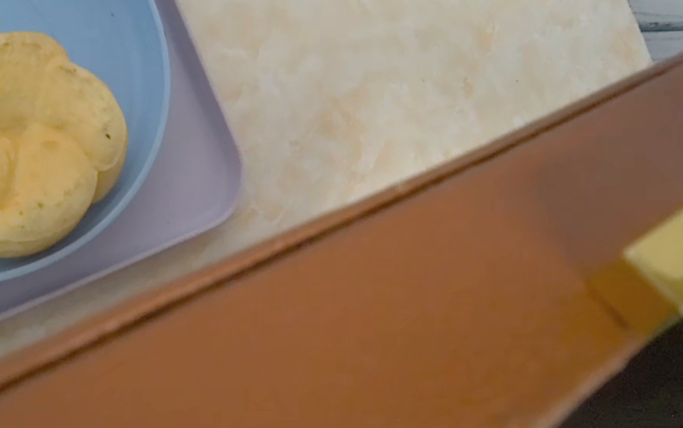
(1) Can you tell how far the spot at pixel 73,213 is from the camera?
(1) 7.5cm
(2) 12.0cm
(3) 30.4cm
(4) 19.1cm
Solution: (4)
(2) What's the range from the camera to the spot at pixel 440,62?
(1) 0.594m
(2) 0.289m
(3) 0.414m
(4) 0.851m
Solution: (3)
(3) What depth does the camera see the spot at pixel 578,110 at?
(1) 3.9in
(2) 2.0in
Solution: (1)
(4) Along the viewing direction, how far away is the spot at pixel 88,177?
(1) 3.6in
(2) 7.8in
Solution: (2)
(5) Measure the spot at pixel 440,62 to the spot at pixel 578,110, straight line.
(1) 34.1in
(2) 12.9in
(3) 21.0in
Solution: (2)
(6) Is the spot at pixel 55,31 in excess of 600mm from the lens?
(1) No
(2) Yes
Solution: (1)
